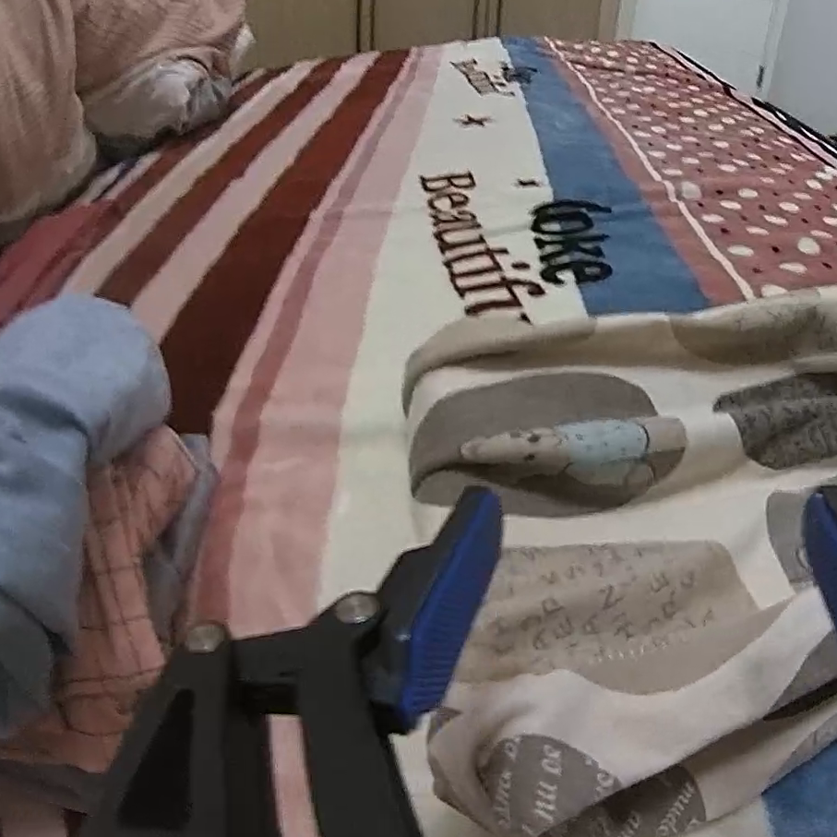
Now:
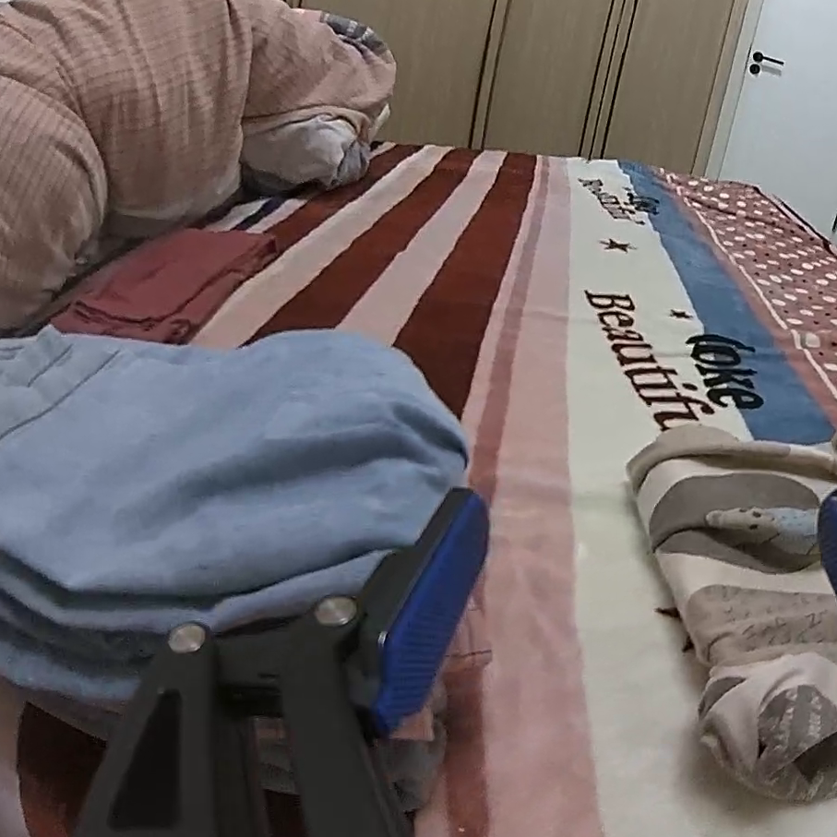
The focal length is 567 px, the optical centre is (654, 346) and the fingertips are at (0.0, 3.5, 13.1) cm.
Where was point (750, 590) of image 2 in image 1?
[527, 551]
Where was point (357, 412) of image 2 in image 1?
out of view
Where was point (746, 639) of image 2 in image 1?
[493, 638]
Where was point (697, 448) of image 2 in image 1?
[467, 349]
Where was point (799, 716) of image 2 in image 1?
[521, 785]
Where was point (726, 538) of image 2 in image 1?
[500, 475]
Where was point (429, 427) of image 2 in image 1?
[38, 407]
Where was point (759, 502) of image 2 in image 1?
[550, 417]
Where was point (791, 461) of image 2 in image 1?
[596, 345]
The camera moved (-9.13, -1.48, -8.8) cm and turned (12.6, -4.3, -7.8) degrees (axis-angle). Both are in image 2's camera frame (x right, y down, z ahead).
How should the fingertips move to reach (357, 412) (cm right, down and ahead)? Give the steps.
Same point in image 1: out of view, so can't triangulate
Depth ≈ 16.0 cm
Right of the camera ≈ -9.3 cm
Down from the camera ≈ 2.1 cm
From the fingertips = (right, down, depth) - fingertips = (-9.3, 2.1, 16.0) - (0.0, 3.5, 13.1) = (-9.3, -1.4, 2.9) cm
Would the fingertips close on that exact spot? no
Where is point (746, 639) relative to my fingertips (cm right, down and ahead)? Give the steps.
Same point in image 1: (493, 638)
Lens distortion: too large to triangulate
Depth ≈ 22.1 cm
Right of the camera ≈ 4.0 cm
Down from the camera ≈ 12.8 cm
From the fingertips = (right, down, depth) - fingertips = (4.0, 12.8, 22.1) - (0.0, 3.5, 13.1) = (4.0, 9.3, 9.0) cm
Would the fingertips close on that exact spot? no
